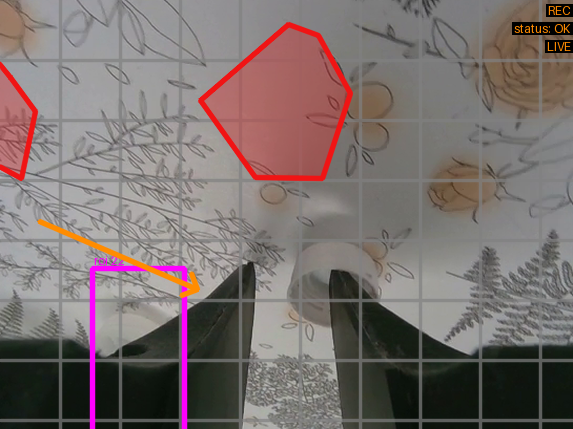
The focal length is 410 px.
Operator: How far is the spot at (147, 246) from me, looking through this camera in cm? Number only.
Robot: 15.9
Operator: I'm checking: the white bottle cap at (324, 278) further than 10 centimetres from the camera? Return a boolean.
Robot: True
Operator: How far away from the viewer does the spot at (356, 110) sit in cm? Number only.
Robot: 11.4
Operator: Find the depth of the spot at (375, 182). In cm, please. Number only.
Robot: 12.6
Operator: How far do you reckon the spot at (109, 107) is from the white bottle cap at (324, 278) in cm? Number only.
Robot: 8.9
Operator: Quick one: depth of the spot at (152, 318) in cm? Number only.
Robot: 18.6
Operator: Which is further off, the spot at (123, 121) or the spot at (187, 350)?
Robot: spot at (123, 121)
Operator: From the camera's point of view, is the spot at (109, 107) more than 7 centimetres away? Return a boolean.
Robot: True
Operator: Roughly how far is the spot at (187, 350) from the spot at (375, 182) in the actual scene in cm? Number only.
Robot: 7.7
